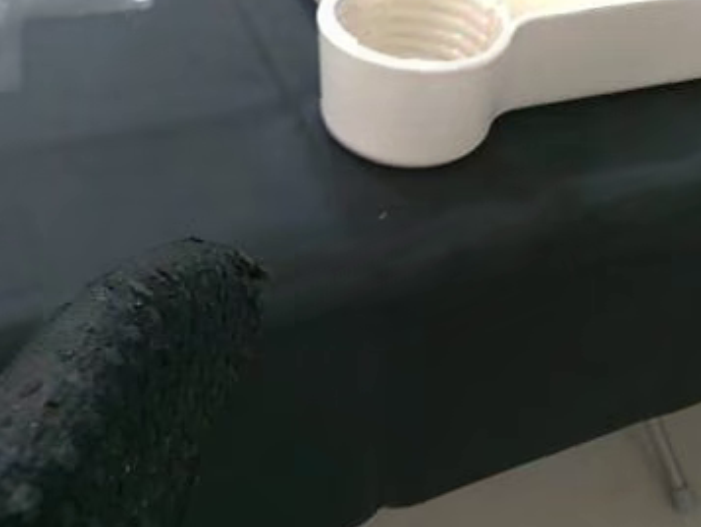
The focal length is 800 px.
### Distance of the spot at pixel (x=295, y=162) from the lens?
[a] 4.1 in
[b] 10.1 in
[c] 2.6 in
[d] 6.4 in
b

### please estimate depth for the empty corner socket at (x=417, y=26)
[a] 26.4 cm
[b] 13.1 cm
a

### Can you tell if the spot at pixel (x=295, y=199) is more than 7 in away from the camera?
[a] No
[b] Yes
b

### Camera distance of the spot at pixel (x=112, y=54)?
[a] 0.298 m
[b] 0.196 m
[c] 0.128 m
a

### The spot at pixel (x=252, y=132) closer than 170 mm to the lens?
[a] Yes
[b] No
b

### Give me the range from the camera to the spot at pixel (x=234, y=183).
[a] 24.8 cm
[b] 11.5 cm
a

